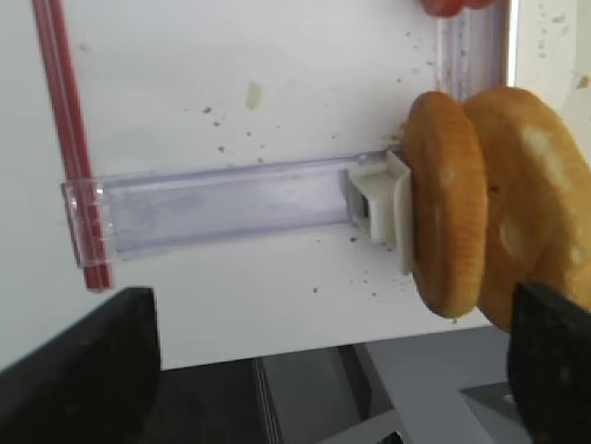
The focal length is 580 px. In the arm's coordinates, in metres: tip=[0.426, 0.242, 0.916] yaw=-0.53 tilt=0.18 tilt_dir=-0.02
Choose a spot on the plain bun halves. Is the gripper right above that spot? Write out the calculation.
Plain bun halves: at (503, 221)
Spot straight below the gripper: (279, 162)
Offset right in the picture ≈ 0.079 m
Offset up in the picture ≈ -0.010 m
Picture right, in the arm's axes = (cos(yaw), sin(yaw)) = (cos(-0.53), sin(-0.53)) = (0.863, -0.506)
Picture up, in the arm's axes = (-sin(yaw), cos(yaw)) = (0.506, 0.863)
Move = offset right * picture right + offset up * picture up = 0.079 * (0.863, -0.506) + (-0.010) * (0.506, 0.863) = (0.063, -0.049) m
Target = tip + move = (0.426, 0.242) + (0.063, -0.049) = (0.489, 0.193) m
Distance to move = sqrt(0.063^2 + (-0.049)^2) = 0.080 m
Lined up (within 0.02 m)? 0.080 >= 0.02, so no
